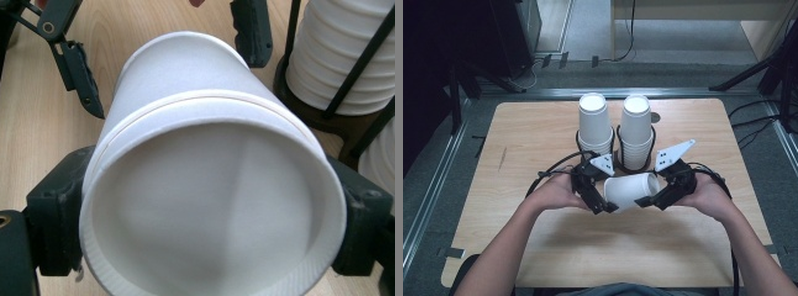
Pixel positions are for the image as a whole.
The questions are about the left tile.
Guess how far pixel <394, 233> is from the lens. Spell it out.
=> seven centimetres
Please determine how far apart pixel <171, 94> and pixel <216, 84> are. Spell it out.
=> one centimetre
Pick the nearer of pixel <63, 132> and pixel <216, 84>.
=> pixel <216, 84>
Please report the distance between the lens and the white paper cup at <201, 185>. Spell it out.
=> seven centimetres
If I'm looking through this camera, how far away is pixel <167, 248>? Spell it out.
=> eight centimetres
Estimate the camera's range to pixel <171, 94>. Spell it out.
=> six centimetres
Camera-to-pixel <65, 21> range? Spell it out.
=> thirteen centimetres
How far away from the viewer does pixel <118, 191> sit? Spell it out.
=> seven centimetres
